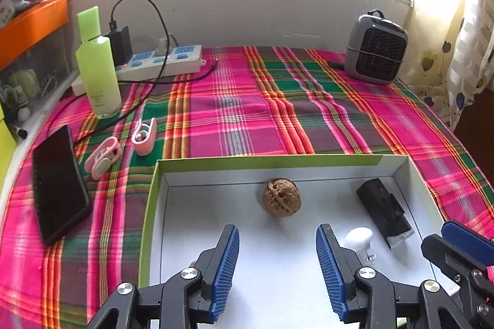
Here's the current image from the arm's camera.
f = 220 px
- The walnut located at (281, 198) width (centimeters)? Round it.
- 3 cm
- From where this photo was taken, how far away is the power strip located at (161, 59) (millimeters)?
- 299 mm
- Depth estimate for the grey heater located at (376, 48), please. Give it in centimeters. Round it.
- 33 cm
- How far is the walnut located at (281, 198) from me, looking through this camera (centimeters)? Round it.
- 17 cm
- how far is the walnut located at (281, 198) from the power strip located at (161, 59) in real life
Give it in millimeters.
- 314 mm
